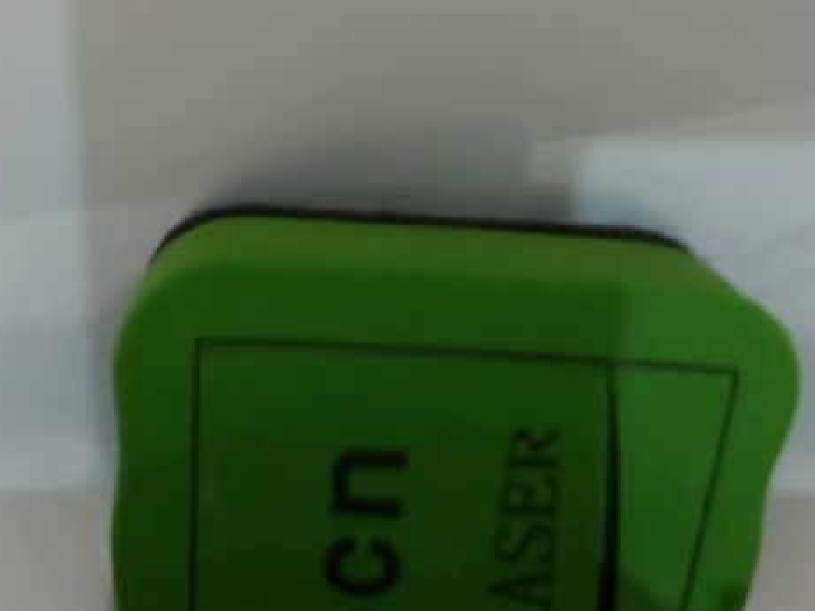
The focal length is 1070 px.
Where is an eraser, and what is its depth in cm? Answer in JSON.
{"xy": [447, 530], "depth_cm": 8.9}
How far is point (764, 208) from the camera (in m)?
0.10
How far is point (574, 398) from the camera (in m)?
0.09
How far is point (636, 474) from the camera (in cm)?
8.9
